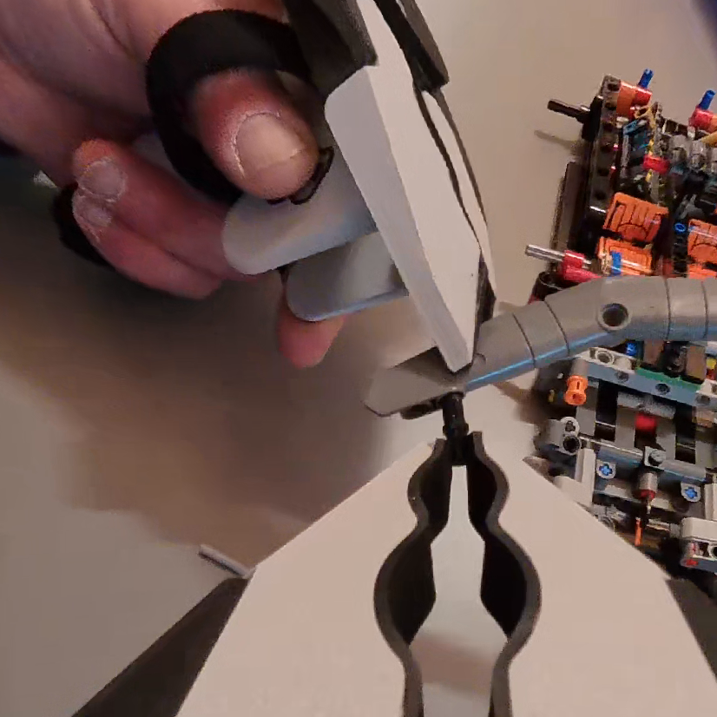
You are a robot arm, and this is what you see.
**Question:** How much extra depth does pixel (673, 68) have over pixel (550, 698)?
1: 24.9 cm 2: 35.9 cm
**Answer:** 2

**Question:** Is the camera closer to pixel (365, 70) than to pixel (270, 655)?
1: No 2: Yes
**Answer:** 1

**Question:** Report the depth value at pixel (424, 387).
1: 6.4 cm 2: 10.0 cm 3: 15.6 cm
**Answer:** 3

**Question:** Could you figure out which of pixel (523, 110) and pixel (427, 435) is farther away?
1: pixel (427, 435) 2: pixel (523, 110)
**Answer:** 2

